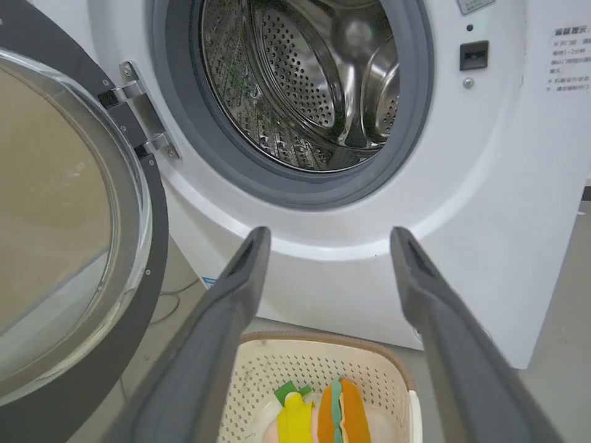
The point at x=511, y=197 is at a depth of 27.8 centimetres.
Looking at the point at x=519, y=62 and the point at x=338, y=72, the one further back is the point at x=338, y=72.
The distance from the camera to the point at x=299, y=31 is 64.6 centimetres.
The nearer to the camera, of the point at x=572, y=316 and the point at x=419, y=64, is the point at x=419, y=64.
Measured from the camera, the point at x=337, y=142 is 76.5 centimetres away.
